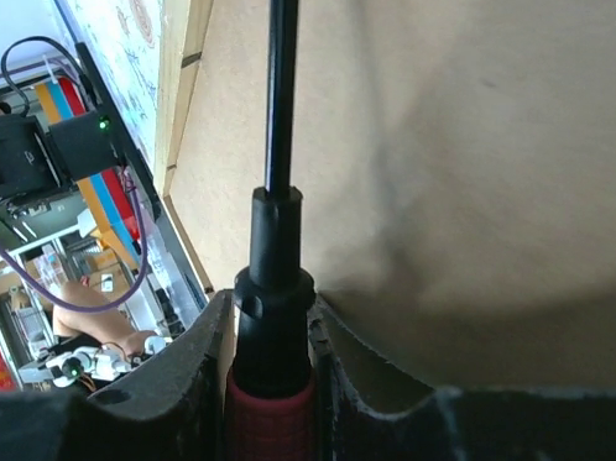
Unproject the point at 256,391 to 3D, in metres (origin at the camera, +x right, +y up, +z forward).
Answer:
(-0.011, -0.034, 0.100)

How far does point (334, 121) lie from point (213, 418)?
0.068 m

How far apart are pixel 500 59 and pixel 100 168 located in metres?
0.492

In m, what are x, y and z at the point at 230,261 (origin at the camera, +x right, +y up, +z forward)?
(-0.043, -0.017, 0.267)

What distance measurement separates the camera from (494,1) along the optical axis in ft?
0.208

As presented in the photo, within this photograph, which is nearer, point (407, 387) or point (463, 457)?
point (463, 457)

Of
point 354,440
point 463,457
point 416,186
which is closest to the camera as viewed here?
point 463,457

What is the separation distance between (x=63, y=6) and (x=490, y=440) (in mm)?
636

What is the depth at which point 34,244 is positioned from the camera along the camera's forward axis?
11.549 feet

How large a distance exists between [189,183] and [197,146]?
55 mm

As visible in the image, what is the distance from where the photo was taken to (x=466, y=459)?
3.6cm

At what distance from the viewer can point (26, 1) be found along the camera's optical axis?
0.673m

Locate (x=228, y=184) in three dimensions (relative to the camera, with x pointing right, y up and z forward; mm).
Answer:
(-35, 20, 208)

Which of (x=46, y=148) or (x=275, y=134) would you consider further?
(x=46, y=148)

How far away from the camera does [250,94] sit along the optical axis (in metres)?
0.145

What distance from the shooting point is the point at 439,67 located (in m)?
0.076

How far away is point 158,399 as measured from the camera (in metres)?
0.070

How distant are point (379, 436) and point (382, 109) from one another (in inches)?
2.48

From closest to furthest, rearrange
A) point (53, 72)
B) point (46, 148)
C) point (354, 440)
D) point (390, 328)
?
point (354, 440)
point (390, 328)
point (46, 148)
point (53, 72)

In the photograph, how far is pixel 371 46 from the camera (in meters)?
0.089

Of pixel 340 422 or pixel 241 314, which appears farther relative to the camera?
pixel 241 314

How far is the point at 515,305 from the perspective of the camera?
0.269ft

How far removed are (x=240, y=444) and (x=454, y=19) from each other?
0.288 feet
